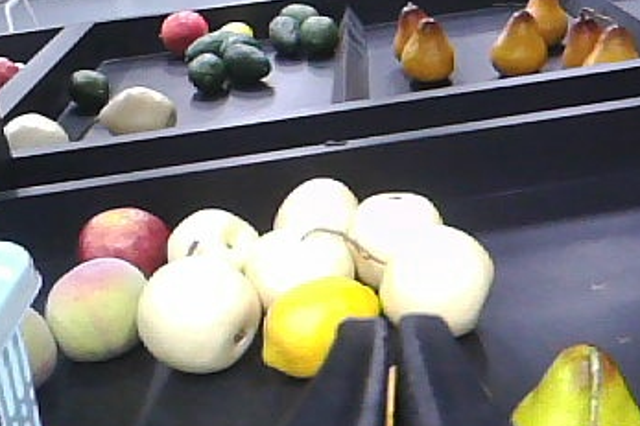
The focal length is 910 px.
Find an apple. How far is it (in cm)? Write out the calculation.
Location: (91, 303)
Endpoints: (94, 259), (94, 360)
Span in pixels = 360 - 259 = 101 px
Physical span: about 7.7 cm
Depth = focal length * physical span / span in pixels = 910 * 7.7 / 101 = 69.4 cm
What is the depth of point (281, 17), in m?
1.54
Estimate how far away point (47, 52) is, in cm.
144.2
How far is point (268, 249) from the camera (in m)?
0.69
